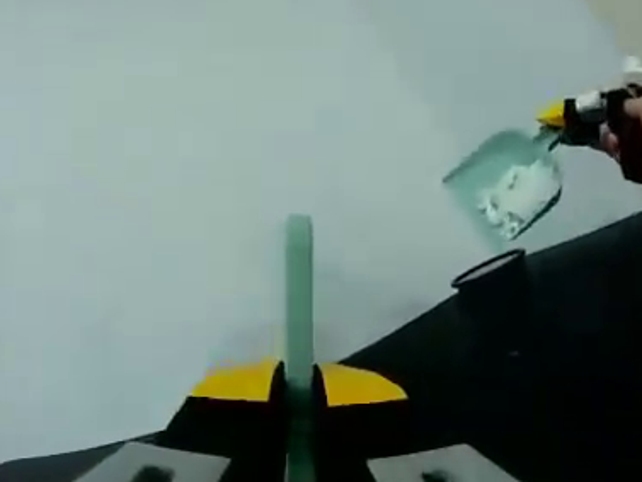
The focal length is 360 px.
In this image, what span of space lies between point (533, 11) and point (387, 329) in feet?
2.357

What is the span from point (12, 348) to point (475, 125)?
1.090 meters

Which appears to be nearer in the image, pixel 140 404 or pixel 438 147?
pixel 140 404

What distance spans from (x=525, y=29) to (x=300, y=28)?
538 millimetres

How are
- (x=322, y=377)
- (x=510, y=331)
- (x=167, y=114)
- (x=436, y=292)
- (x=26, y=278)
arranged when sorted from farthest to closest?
(x=436, y=292)
(x=167, y=114)
(x=26, y=278)
(x=510, y=331)
(x=322, y=377)

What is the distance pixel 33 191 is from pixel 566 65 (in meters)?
1.045

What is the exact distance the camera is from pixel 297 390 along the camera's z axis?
102 mm

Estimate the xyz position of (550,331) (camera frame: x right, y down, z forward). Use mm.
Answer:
(245, 103, 320)

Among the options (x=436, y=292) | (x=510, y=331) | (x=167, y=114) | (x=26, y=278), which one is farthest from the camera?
(x=436, y=292)

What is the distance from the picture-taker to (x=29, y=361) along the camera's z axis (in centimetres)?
44.5

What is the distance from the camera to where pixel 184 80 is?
2.122 ft

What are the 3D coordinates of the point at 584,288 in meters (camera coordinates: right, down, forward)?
(0.335, 0.071, 0.365)

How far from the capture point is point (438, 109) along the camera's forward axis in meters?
0.874

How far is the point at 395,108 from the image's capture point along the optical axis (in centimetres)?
82.0

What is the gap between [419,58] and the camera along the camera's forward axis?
0.854 m

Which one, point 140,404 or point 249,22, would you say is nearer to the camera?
point 140,404

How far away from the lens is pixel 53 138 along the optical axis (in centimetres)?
52.7

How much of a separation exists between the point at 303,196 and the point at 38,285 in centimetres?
52.6

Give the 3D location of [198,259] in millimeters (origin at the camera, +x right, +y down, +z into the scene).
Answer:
(-209, 35, 594)

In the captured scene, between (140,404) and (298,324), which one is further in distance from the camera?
(140,404)

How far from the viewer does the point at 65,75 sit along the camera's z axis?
550 millimetres

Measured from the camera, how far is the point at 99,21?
0.593 metres

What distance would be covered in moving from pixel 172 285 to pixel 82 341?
19.4cm
